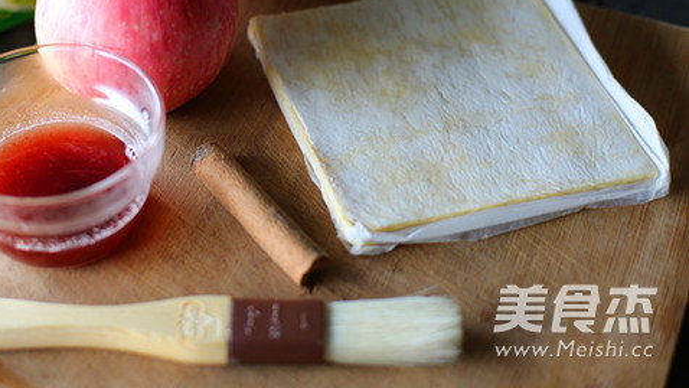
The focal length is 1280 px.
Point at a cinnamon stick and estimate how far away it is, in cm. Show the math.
Location: (258, 214)
Opposite edges: (198, 149), (313, 271)
Apparent span = sqrt((313 - 198)**2 + (271 - 149)**2) = 168 px
Physical span ~ 6.1 cm
Depth = focal length * physical span / apparent span = 1280 * 6.1 / 168 = 46.5 cm
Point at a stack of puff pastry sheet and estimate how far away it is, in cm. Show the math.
Location: (457, 110)
Opposite edges: (270, 84), (659, 136)
Apparent span = sqrt((659 - 270)**2 + (136 - 84)**2) = 392 px
Physical span ~ 15.4 cm
Depth = focal length * physical span / apparent span = 1280 * 15.4 / 392 = 50.3 cm
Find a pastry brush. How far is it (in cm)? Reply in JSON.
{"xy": [198, 326], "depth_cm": 43.1}
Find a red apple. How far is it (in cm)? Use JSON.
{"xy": [144, 3], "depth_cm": 48.4}
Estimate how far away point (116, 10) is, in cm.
48.5
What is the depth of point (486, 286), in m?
0.45
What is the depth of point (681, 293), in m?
0.45
